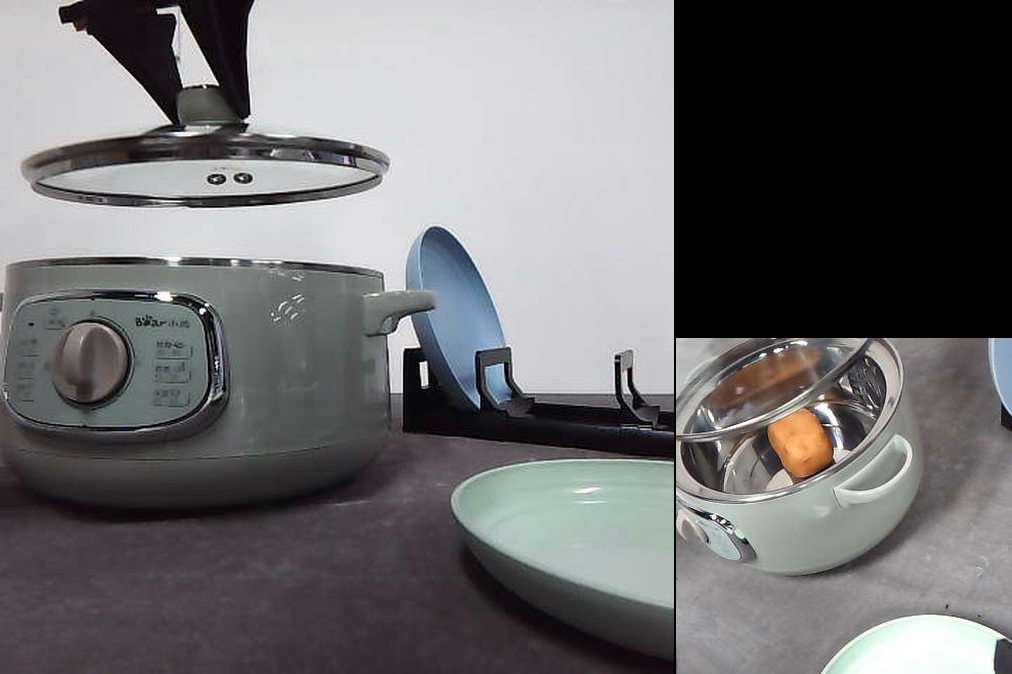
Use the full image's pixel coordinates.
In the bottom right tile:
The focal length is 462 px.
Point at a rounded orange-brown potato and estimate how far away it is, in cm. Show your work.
Location: (801, 441)
Endpoints: (778, 457), (826, 431)
Apparent size = √((826 - 778)² + (457 - 431)²) = 55 px
Real size ≈ 5.4 cm
Depth = focal length × real size / apparent size = 462 × 5.4 / 55 = 45.4 cm
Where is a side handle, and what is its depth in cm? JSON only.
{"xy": [875, 474], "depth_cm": 37.6}
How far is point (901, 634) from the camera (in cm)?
39.1
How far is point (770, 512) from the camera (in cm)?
36.8
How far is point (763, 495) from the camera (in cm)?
35.9
